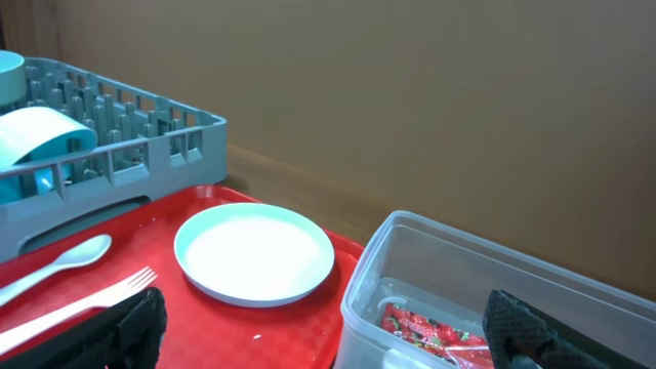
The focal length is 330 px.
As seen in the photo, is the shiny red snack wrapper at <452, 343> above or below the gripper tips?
Below.
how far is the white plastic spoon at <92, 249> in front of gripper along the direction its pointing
21.0 centimetres.
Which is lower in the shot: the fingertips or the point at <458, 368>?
The point at <458, 368>.
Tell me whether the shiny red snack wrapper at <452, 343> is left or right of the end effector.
Right.
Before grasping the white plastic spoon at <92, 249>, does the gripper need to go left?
Yes.
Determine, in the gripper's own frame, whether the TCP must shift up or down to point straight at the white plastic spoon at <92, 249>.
Down.
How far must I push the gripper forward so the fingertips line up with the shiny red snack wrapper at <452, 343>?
15.5 centimetres.
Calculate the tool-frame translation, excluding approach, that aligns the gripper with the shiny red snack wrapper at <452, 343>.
Right 12.2 centimetres, then down 20.2 centimetres.
